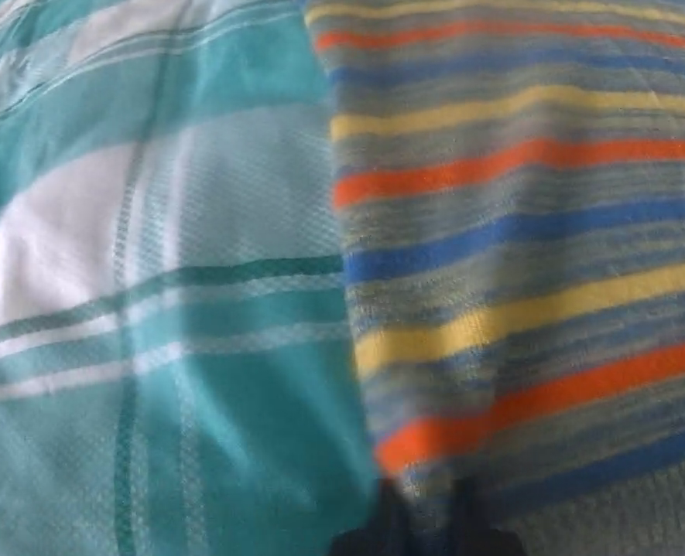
The surface at (x=495, y=142) — depth?
Answer:
14.5 cm.
If you measured from the camera, how much farther would the surface at (x=278, y=108) be than the surface at (x=75, y=482)?
Answer:
6.1 cm.
Looking at this photo, what's the depth of the surface at (x=489, y=430)?
Answer:
10.7 cm.
Please report the distance between the lens and the surface at (x=428, y=450).
Answer:
10.3 cm.
What's the depth to the surface at (x=457, y=342)?
Answer:
11.8 cm.
depth from camera for the surface at (x=642, y=353)
Answer:
11.1 cm.
